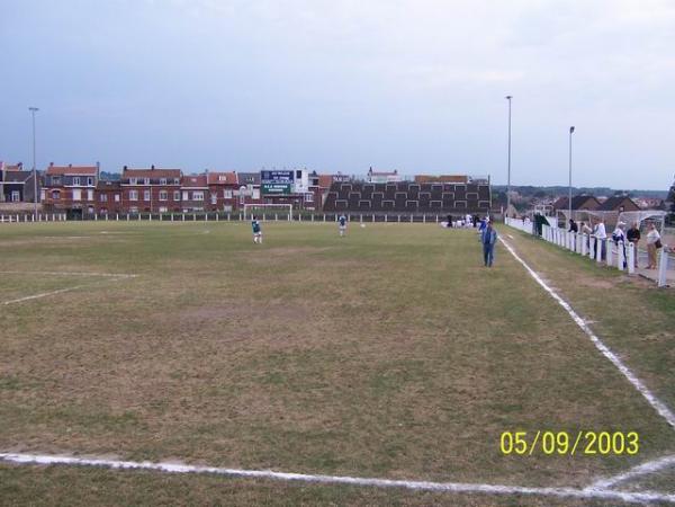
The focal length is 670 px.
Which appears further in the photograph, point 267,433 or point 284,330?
point 284,330

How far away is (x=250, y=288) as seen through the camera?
17234mm

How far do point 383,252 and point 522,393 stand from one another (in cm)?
2323

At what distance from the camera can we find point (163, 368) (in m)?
8.81

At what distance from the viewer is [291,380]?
822 centimetres

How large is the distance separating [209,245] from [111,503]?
31.8 m

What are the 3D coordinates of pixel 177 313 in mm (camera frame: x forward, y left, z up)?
(13297, 3166, -1189)

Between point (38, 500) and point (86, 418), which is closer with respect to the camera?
point (38, 500)

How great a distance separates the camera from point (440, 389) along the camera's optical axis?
7785 mm

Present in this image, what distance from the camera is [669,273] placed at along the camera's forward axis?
65.2 ft

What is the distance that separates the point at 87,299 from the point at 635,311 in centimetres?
1176

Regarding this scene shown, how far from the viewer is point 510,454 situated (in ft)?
18.9

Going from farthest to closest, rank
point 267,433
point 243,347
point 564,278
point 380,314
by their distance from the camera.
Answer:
point 564,278
point 380,314
point 243,347
point 267,433

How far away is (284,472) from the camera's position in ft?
17.6

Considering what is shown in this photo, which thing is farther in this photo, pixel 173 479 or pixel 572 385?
pixel 572 385

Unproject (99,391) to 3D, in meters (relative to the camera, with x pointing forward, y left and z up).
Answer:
(7.74, 2.74, -1.58)

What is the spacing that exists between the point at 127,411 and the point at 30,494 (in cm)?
204

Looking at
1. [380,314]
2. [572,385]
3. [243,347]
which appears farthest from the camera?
[380,314]

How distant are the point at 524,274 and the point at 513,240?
873 inches

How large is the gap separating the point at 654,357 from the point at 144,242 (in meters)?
32.6

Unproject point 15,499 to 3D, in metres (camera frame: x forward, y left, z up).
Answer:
(4.86, 2.33, -1.77)

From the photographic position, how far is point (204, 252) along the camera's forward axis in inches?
1179

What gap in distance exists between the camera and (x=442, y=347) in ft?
32.9
